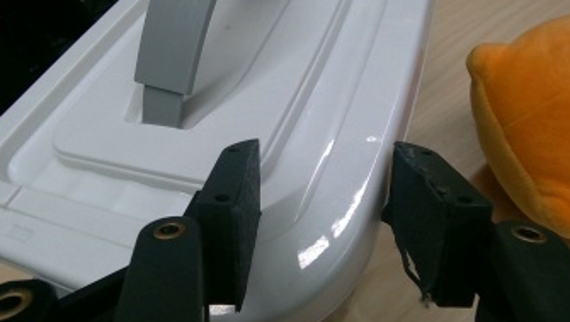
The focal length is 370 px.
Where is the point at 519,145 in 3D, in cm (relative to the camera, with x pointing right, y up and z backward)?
(10.9, 0.7, -16.7)

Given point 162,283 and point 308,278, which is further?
point 308,278

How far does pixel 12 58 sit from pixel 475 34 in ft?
5.487

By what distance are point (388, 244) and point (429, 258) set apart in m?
0.156

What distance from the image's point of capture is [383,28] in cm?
16.0

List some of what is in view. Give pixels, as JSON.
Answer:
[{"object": "white box lid", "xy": [291, 103]}]

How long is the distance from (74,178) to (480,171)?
23.9 centimetres

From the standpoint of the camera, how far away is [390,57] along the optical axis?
0.466ft

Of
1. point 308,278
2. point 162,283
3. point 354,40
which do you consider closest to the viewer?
point 162,283

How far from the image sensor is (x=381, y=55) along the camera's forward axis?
0.475 feet

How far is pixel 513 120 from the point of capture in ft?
0.561

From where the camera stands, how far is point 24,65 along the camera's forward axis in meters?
1.502

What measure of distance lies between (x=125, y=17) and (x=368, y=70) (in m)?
0.180

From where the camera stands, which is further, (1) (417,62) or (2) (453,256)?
(1) (417,62)

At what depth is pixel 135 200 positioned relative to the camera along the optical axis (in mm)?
161

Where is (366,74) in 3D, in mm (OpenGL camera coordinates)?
(31, 33, -140)

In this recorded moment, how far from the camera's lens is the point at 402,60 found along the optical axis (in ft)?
0.454

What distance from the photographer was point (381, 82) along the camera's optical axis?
13.2 cm
